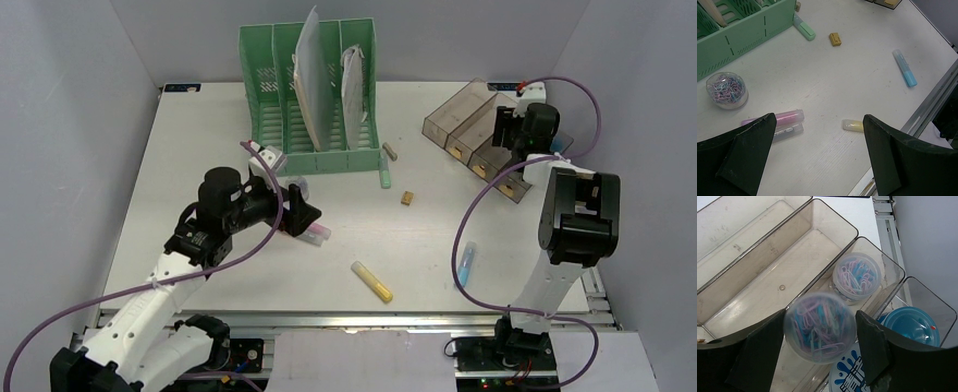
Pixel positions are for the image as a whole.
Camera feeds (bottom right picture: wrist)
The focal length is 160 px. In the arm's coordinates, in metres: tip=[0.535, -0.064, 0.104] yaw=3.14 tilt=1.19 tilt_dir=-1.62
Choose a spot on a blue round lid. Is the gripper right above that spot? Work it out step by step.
Blue round lid: pixel (909, 326)
Where the gripper would land: (820, 314)
Error right in the picture ≈ 0.098 m
Error up in the picture ≈ -0.008 m
Picture right, in the arm's axes = (cos(yaw), sin(yaw)) = (cos(3.14), sin(3.14)) = (-1.000, 0.002)
Picture up, in the arm's axes = (-sin(yaw), cos(yaw)) = (-0.002, -1.000)
Move = error right * picture right + error up * picture up = 0.098 * (-1.000, 0.002) + (-0.008) * (-0.002, -1.000) = (-0.098, 0.008) m
New position = tip + move = (0.535, -0.064) + (-0.098, 0.008) = (0.437, -0.056) m
Length of the move = sqrt((-0.098)^2 + 0.008^2) = 0.098 m
Lined up (within 0.02 m)? 0.098 >= 0.02, so no
